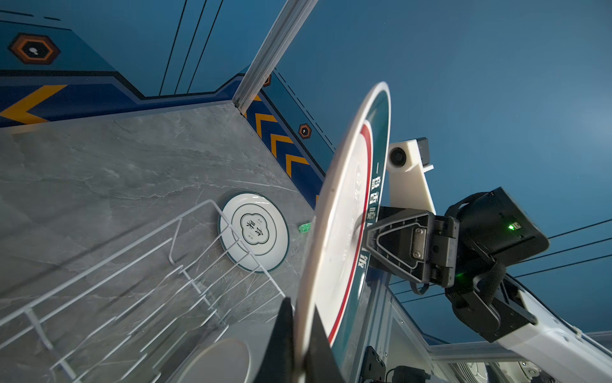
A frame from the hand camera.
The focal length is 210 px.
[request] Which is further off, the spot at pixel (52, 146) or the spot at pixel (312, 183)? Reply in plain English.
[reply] The farther one is the spot at pixel (312, 183).
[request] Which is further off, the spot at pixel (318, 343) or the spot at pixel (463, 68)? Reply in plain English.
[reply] The farther one is the spot at pixel (463, 68).
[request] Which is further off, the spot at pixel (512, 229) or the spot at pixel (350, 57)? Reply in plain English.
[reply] The farther one is the spot at pixel (350, 57).
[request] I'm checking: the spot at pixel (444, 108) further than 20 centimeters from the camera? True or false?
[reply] true
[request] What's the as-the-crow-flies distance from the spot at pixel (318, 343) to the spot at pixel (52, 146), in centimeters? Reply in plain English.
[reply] Close to 48.3 centimeters.
